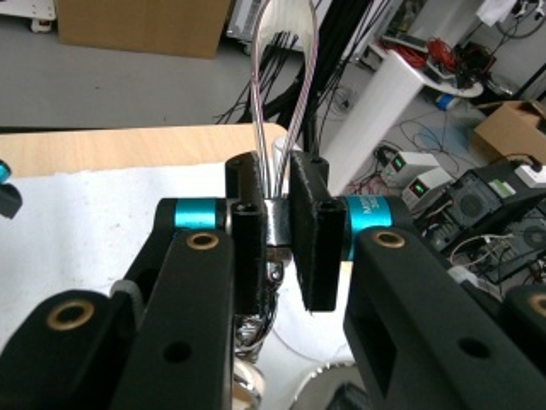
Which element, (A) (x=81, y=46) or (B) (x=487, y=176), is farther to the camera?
(A) (x=81, y=46)

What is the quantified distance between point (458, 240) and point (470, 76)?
162.5 cm

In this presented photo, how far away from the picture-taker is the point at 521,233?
1.394 meters

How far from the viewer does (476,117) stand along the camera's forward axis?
261.5 centimetres

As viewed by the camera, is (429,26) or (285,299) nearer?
(285,299)

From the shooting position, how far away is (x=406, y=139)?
6.813ft

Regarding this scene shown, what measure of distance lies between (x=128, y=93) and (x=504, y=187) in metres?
1.498

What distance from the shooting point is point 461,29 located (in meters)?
2.613

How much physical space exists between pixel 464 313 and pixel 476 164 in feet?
7.820

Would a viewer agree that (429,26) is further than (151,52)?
Yes

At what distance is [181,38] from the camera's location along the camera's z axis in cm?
180.8

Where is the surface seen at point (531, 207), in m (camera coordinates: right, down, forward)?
(0.912, 0.009, 1.383)

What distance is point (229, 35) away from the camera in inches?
78.12

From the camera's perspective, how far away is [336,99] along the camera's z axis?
2.082 m

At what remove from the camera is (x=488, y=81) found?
260.4 cm

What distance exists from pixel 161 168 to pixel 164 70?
1.546 meters

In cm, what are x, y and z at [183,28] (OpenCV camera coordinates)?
(-43.8, -86.1, 177.0)

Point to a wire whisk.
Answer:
[284, 84]
